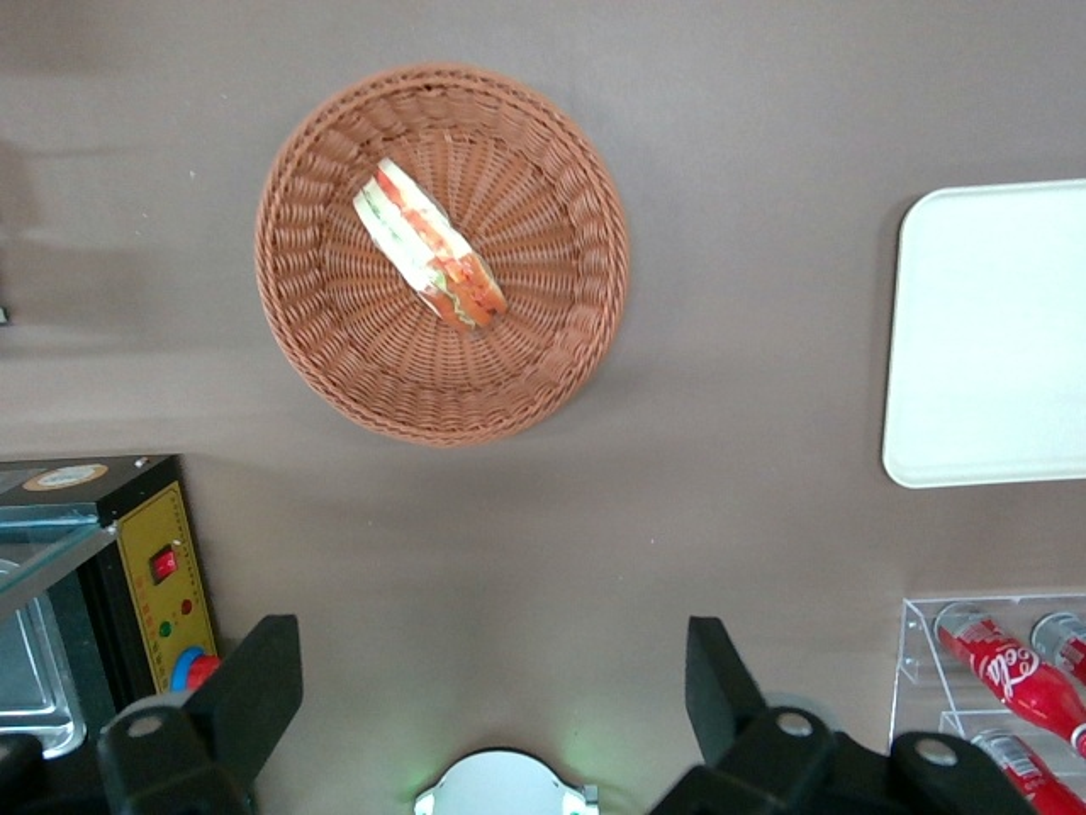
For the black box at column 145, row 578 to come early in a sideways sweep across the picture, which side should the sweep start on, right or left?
left
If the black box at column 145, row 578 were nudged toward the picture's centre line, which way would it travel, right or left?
right
